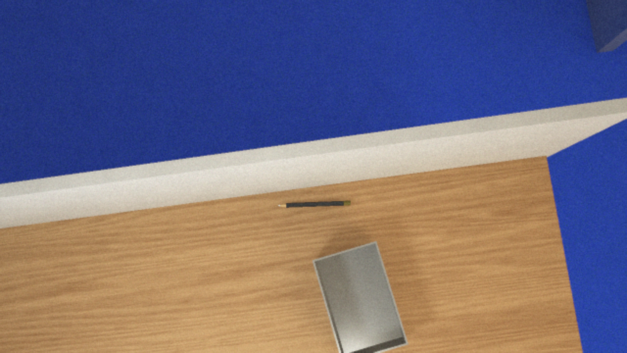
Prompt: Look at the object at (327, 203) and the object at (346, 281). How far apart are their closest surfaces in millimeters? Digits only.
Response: 84

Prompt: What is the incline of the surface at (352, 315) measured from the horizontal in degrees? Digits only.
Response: 0

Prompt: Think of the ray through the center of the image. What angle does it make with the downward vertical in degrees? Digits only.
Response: 9

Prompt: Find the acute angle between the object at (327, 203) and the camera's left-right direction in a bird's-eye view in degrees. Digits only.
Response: 2

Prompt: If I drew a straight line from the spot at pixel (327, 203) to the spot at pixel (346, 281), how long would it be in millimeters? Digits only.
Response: 161

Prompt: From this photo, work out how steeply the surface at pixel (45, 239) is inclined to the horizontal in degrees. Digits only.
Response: 0

